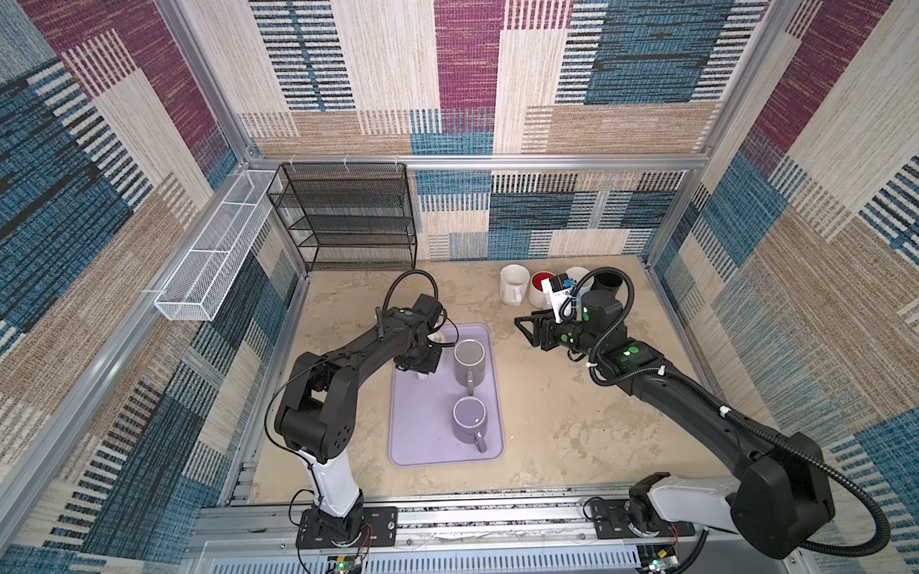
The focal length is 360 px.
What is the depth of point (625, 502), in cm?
76.6
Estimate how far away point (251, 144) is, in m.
0.93
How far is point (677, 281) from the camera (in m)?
1.13
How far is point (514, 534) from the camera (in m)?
0.74
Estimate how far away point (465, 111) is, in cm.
88.2
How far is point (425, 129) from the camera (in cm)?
91.4
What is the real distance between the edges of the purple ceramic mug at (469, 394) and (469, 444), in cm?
10.7
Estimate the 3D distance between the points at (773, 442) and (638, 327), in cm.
65.2
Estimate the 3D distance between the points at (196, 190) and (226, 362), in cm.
39.7
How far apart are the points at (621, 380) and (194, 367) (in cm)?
84.2
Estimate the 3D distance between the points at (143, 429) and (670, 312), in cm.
134.2
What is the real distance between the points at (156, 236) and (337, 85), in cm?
48.8
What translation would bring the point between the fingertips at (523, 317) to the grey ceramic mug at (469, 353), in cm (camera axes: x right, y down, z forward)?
-12.0, 9.1, 7.7
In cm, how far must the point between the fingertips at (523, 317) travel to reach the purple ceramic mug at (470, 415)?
24.9
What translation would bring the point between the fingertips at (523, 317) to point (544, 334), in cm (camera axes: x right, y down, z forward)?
2.5, 2.6, -9.9
